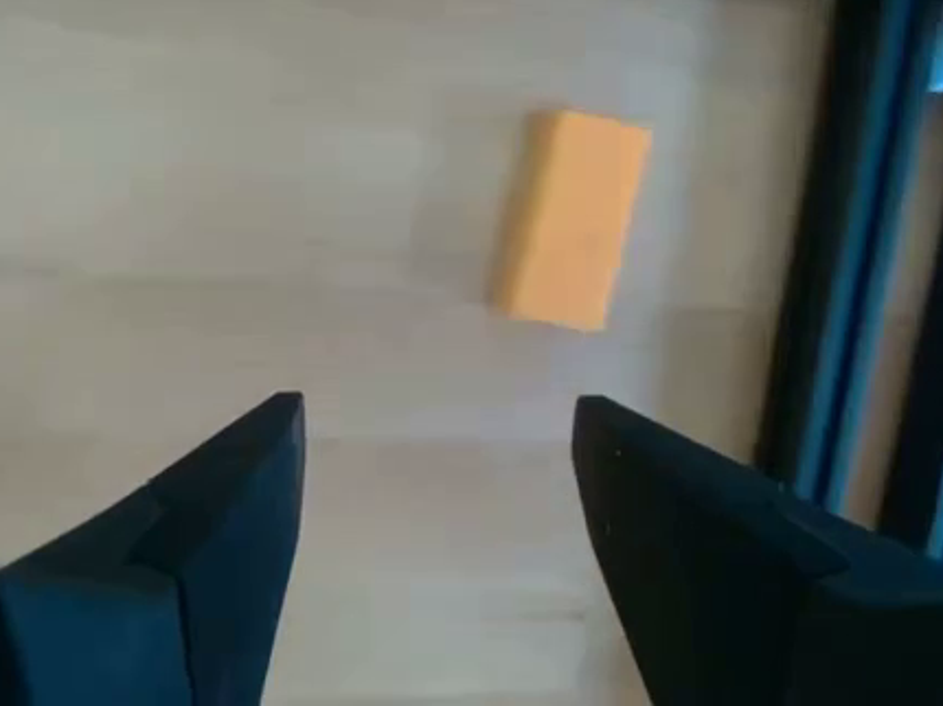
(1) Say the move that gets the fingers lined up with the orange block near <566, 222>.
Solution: Right 44 millimeters, up 7 millimeters.
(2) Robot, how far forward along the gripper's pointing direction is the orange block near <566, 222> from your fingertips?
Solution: 103 millimeters.
